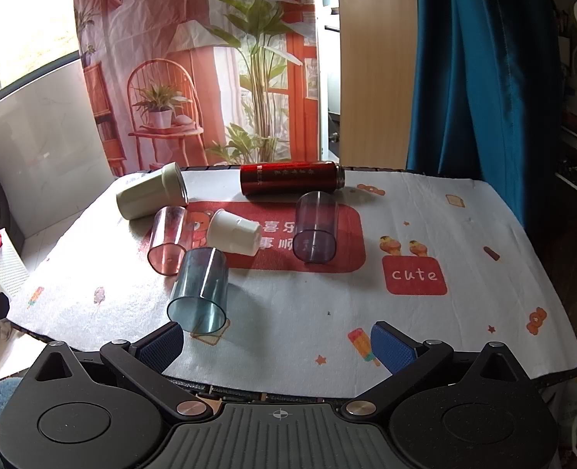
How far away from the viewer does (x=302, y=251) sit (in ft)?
1.33

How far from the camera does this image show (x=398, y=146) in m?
0.76

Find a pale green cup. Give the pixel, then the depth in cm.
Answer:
[149, 194], 49.5 cm

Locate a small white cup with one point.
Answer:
(235, 237)

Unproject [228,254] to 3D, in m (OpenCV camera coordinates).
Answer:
(-0.092, 0.030, 0.436)

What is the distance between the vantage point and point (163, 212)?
42.0 cm

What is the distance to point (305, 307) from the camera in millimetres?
353

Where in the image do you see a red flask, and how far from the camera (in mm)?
(290, 176), 532 mm

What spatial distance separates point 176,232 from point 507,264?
53.5 centimetres

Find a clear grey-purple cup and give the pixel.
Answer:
[316, 227]

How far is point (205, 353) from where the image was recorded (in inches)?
12.05

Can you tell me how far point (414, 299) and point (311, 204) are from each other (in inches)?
7.86

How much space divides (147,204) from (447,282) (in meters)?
0.53

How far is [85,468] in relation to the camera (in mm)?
28

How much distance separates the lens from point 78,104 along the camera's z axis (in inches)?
49.38

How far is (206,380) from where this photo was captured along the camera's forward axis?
0.28 metres

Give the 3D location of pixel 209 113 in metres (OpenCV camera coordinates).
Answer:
(-0.313, -0.497, 1.070)

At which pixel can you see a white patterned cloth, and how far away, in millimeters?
(426, 202), 533 millimeters

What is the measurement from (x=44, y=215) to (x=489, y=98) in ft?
7.58

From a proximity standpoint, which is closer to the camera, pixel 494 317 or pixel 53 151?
pixel 494 317

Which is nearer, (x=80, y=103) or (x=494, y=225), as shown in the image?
(x=494, y=225)

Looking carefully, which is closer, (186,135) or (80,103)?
(186,135)

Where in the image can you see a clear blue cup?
(200, 290)
